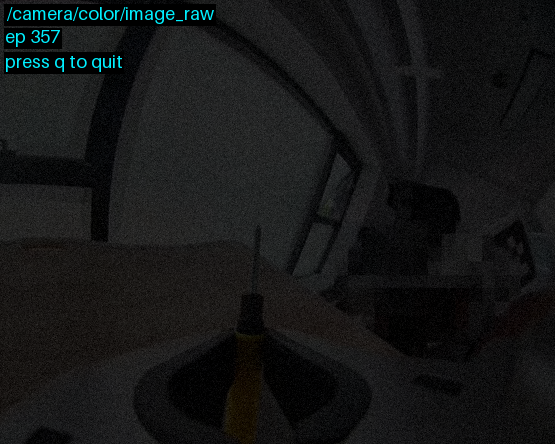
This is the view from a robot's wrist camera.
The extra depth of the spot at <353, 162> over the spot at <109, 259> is 1867 mm.
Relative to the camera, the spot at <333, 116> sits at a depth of 1418 mm.
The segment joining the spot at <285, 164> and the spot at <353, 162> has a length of 1228 mm.
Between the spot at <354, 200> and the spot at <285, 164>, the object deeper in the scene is the spot at <354, 200>.
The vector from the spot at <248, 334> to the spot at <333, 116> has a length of 1728 mm.
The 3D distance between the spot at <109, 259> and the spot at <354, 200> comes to 2623 mm.
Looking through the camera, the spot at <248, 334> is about 92 mm away.
